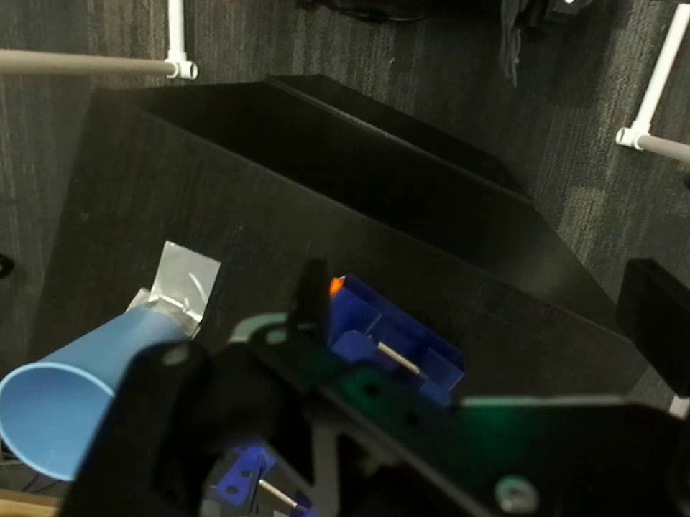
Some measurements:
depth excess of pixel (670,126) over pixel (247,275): 1.30 m
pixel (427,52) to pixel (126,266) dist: 1.50 m
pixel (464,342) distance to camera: 0.47 m
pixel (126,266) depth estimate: 0.50 m
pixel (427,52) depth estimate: 1.74 m
